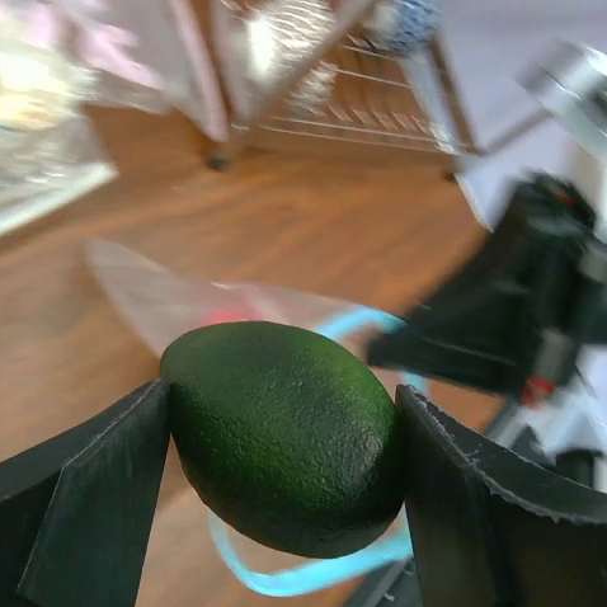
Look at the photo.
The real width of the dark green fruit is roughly 57 mm.
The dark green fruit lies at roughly 116 mm from the camera.
